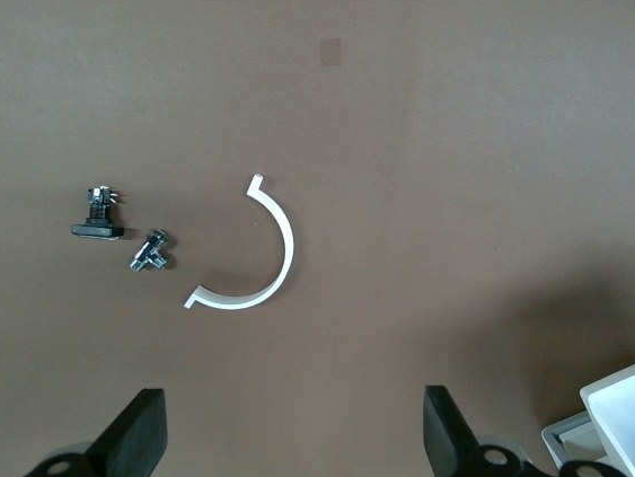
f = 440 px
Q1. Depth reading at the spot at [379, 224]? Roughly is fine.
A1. 55 cm

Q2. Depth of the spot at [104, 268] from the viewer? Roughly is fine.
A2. 59 cm

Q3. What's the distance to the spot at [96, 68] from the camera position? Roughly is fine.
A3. 53 cm

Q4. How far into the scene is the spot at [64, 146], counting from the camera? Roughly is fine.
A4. 55 cm

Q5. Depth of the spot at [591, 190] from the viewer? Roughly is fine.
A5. 52 cm

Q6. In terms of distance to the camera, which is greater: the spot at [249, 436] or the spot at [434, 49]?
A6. the spot at [249, 436]

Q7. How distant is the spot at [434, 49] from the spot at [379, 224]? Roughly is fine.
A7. 22 cm

